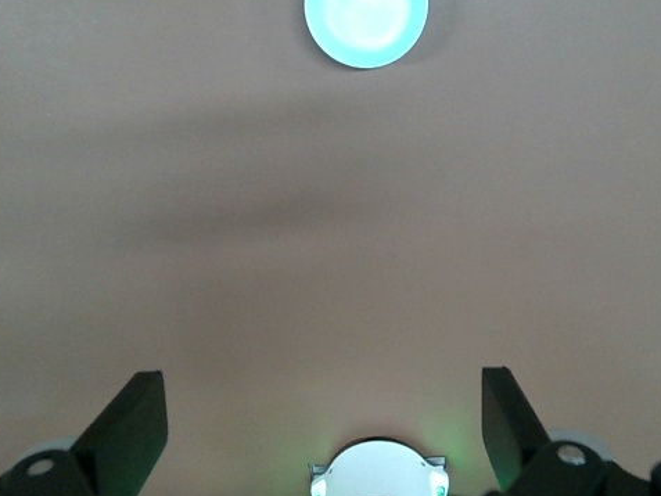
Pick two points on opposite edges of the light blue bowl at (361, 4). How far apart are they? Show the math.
Physical size ≈ 12.2 cm
Endpoints: (305, 4), (427, 4)
Size in the image = 427 − 305 = 122 px
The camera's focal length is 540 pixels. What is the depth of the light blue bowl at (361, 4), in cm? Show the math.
Distance from the camera = focal length × physical size ÷ size in the image = 540 × 12.2 ÷ 122 = 54.0 cm
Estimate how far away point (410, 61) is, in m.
0.572
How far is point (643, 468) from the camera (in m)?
0.717
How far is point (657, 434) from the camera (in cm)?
70.0
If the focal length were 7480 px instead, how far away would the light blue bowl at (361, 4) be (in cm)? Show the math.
Distance from the camera = focal length × physical size ÷ size in the image = 7480 × 12.2 ÷ 122 = 748.0 cm
